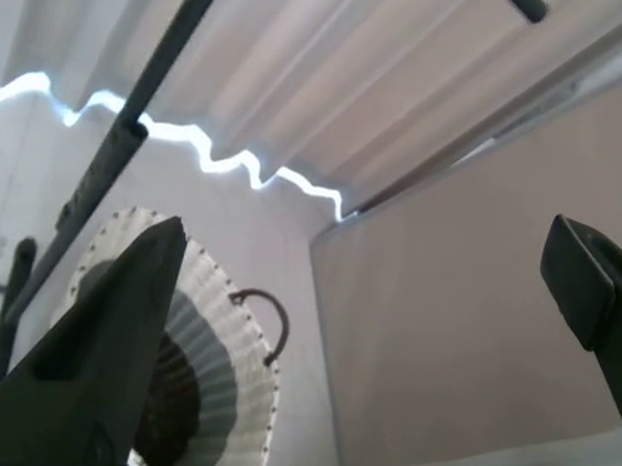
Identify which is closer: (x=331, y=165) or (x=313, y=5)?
(x=313, y=5)

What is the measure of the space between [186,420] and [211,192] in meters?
0.788

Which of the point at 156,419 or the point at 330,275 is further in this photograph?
the point at 330,275

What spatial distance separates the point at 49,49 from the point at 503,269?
50.49 inches

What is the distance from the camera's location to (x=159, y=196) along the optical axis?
1.460m

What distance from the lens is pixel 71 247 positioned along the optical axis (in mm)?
754

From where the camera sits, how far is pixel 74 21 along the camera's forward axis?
1.157 metres

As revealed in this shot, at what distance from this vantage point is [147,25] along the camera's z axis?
3.882 ft

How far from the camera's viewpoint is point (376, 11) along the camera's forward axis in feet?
3.852

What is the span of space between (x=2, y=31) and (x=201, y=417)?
3.377ft

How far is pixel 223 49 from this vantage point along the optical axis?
1.260m

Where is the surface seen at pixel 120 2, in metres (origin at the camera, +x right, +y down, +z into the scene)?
(-0.434, -0.528, 1.113)

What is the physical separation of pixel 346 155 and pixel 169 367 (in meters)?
0.894

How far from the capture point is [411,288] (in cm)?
142.3

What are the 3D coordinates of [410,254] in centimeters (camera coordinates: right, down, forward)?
(30.7, 6.6, 147.2)

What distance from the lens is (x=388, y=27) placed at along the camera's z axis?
3.957ft

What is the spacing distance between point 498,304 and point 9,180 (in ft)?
4.129

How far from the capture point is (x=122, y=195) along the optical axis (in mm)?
1378

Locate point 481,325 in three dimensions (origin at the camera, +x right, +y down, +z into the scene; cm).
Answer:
(44.5, 24.1, 122.7)

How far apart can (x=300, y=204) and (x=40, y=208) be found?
914 millimetres
